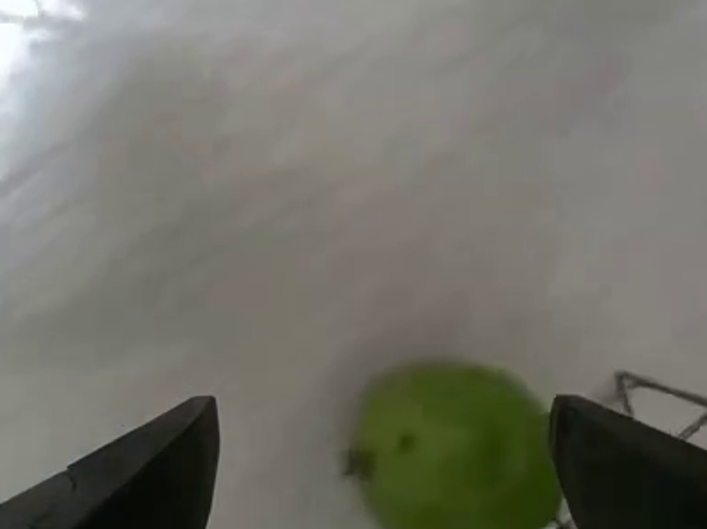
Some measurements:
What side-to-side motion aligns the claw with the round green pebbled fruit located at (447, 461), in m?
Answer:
0.012 m right.
